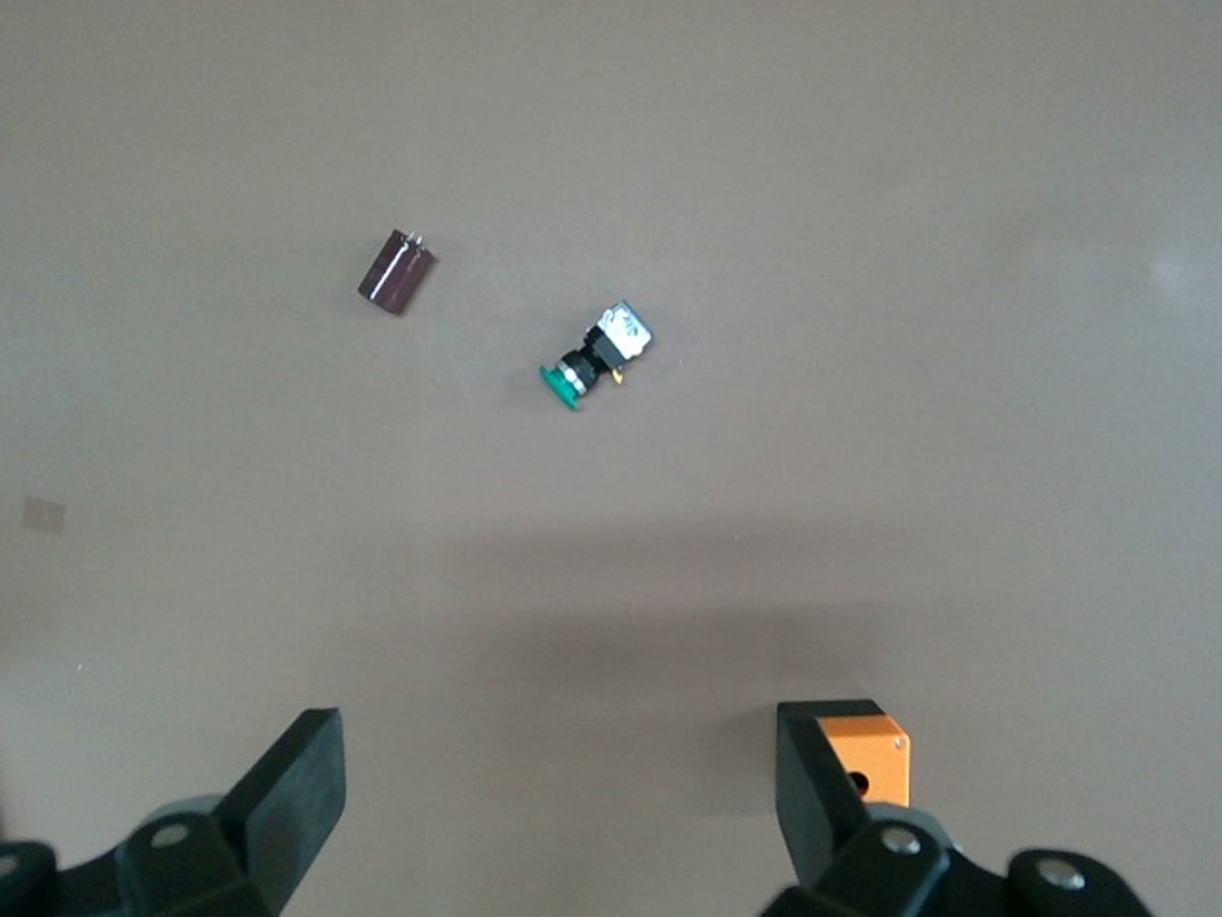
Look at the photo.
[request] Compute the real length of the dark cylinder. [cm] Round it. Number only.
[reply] 6
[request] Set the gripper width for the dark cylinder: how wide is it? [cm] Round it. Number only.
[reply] 3
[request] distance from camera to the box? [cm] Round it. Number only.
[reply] 50
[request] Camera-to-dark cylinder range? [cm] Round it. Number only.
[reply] 51
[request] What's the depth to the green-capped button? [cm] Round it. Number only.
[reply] 51
